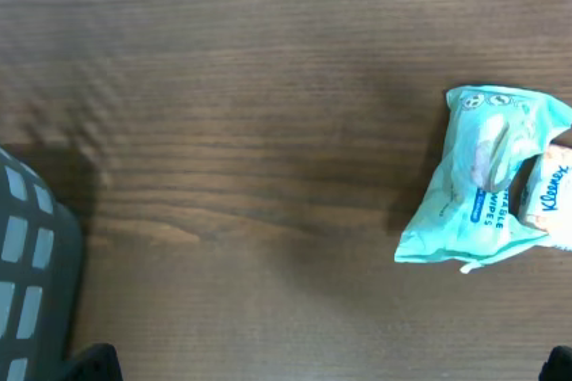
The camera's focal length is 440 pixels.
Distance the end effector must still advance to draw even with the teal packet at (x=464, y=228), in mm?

About 130 mm.

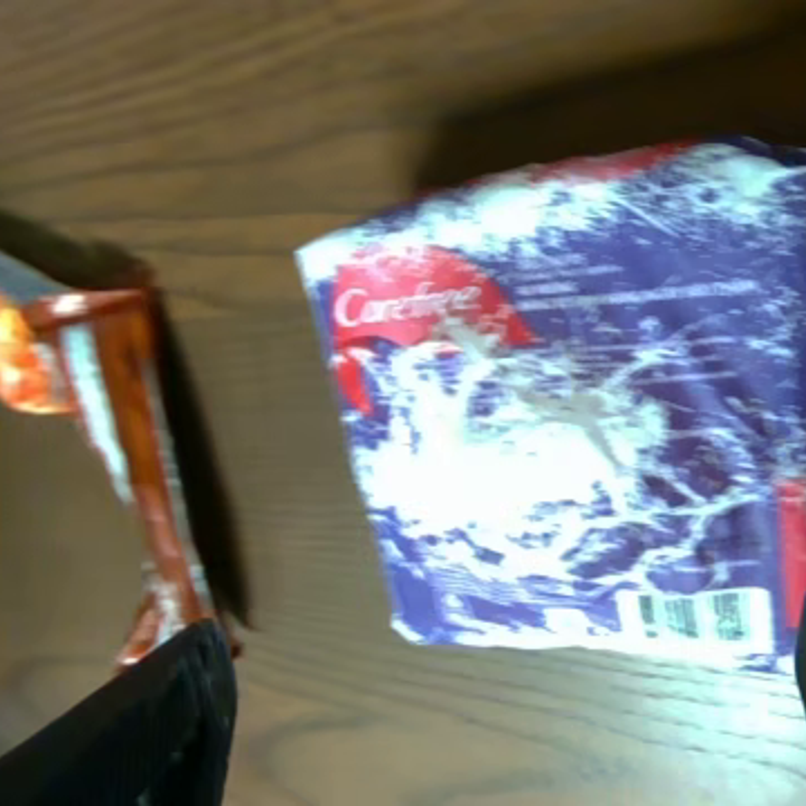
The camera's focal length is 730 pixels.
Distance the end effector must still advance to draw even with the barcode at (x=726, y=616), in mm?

About 53 mm.

